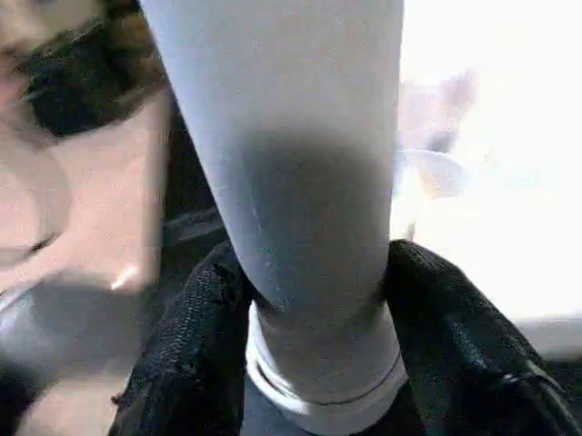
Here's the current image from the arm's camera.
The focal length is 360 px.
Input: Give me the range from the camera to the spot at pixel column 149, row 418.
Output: Around 5.8 cm.
